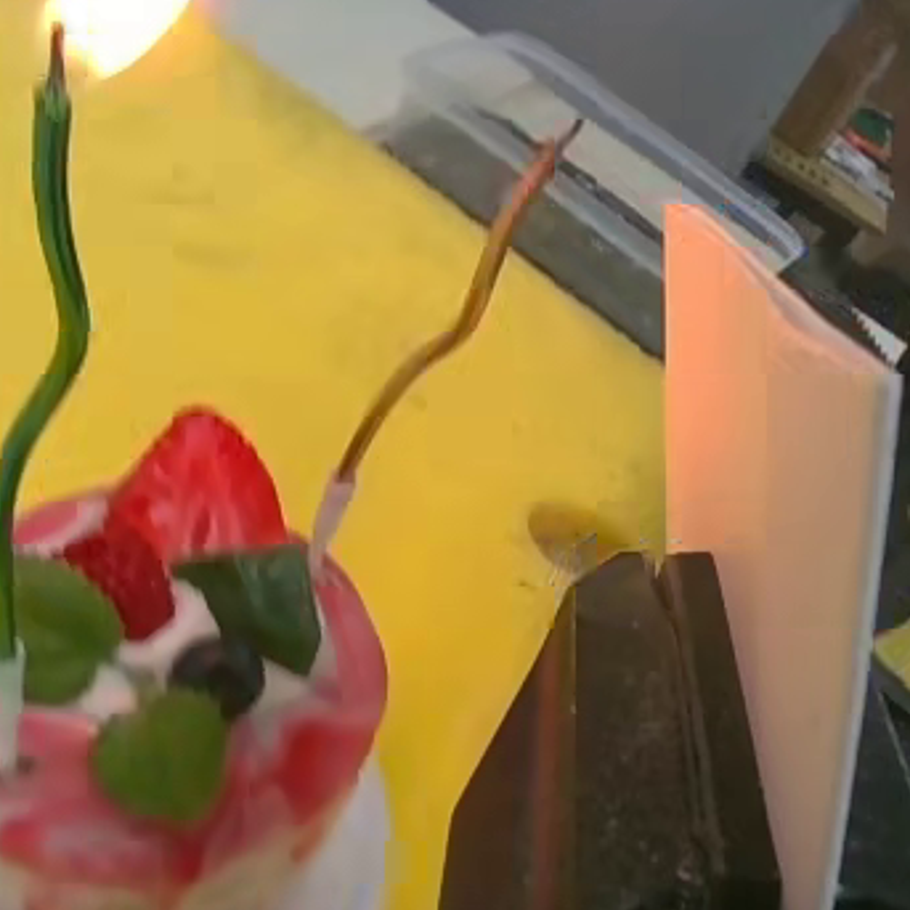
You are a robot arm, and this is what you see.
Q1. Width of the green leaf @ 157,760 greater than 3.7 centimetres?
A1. no

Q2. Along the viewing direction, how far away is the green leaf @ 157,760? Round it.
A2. ~17 centimetres

